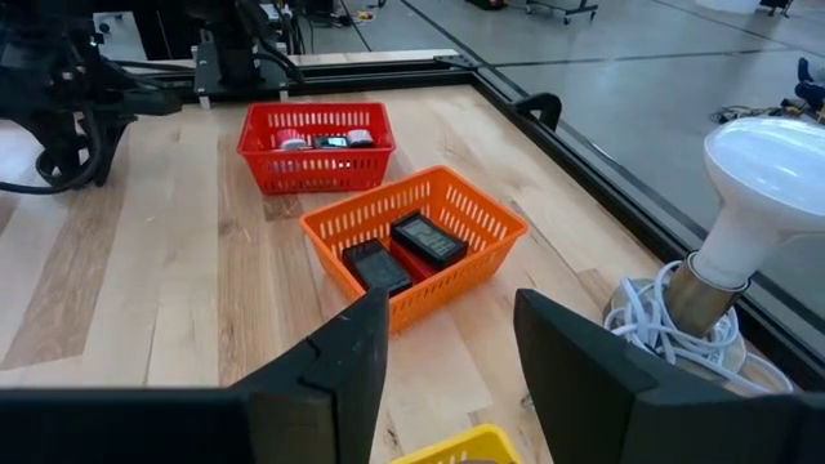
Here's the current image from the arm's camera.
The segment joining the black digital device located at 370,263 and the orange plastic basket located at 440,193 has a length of 4.2 inches.
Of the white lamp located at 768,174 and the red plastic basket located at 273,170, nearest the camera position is the white lamp.
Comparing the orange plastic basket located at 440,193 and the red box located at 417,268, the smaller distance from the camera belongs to the red box.
